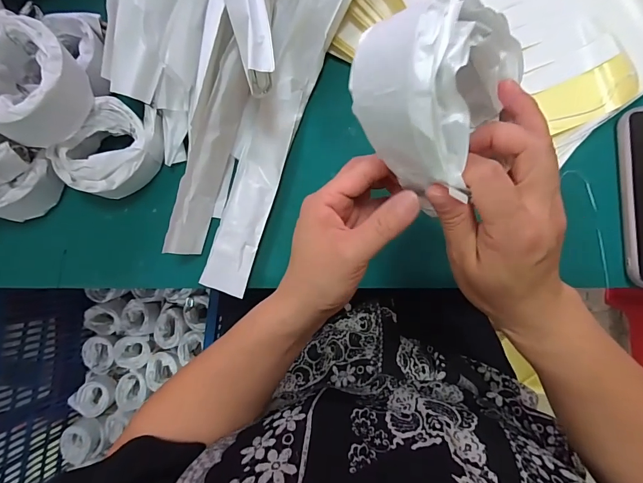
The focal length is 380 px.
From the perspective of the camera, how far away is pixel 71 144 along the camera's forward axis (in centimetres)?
36.5

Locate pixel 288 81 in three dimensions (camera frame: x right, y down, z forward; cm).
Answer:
(-3.4, -16.1, 37.8)

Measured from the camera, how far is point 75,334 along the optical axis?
1.02m

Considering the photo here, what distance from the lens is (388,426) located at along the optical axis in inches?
10.02

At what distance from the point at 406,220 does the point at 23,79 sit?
41.2cm

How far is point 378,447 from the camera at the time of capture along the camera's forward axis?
24.2 centimetres

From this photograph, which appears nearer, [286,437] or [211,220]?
[286,437]

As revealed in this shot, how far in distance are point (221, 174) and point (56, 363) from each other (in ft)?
3.14

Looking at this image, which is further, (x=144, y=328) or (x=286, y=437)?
(x=144, y=328)

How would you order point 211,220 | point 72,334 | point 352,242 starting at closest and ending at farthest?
point 352,242, point 211,220, point 72,334

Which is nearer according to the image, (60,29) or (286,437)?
(286,437)

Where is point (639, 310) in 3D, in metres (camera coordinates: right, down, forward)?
(0.803, 0.175, 0.980)

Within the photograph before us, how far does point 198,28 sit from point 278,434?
0.34 metres

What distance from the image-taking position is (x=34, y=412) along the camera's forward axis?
3.030 feet

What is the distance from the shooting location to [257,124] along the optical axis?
379mm

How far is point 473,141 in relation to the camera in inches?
8.74

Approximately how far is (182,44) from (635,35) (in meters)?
0.43

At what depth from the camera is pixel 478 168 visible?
205mm

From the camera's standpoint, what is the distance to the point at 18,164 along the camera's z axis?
347mm

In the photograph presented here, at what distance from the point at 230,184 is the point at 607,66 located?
0.39m

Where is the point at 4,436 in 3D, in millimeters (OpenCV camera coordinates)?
(-734, 450, 843)

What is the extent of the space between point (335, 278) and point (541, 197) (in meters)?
0.12

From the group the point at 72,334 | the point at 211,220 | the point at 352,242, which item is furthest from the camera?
the point at 72,334
